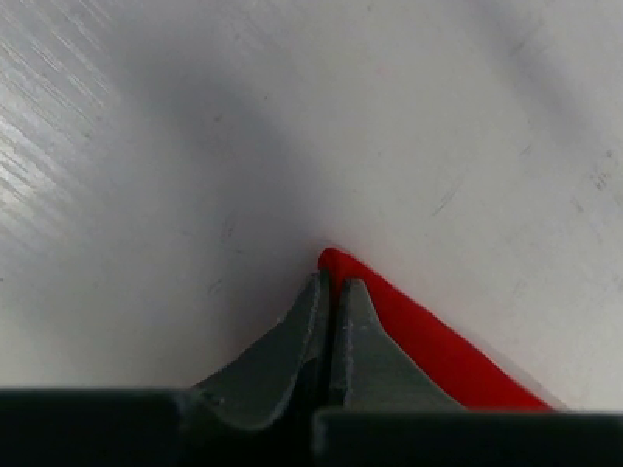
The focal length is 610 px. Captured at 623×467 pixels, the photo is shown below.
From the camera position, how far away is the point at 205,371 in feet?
0.53

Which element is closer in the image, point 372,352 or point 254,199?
point 372,352

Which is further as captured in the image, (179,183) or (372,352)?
(179,183)

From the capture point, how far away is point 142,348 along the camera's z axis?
0.15m

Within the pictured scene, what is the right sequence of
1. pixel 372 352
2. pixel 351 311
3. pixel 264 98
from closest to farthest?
pixel 372 352 → pixel 351 311 → pixel 264 98

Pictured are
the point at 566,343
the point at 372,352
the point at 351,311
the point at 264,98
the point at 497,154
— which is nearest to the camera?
the point at 372,352

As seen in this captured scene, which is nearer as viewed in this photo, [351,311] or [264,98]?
[351,311]

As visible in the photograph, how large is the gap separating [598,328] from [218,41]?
148 mm

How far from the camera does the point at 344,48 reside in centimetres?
13.8

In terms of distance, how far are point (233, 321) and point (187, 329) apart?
1.2 cm

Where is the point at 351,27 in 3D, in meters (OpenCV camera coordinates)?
(0.009, -0.047, 0.136)

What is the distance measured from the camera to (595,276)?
18.3 centimetres

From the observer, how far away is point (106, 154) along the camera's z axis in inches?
5.30

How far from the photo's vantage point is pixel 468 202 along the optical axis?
0.530ft

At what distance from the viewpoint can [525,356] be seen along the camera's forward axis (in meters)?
0.19

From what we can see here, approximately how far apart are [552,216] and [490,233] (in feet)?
0.07

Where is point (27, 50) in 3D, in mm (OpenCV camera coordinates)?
(-56, -36, 123)

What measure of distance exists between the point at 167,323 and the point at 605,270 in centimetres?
13.1

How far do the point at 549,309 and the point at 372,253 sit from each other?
2.55 inches

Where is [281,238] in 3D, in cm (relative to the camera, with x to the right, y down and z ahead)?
(-0.7, 0.1, 15.2)

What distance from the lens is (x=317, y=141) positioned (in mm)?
145

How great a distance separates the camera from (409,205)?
0.517ft

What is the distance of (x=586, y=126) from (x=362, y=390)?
11.8 centimetres
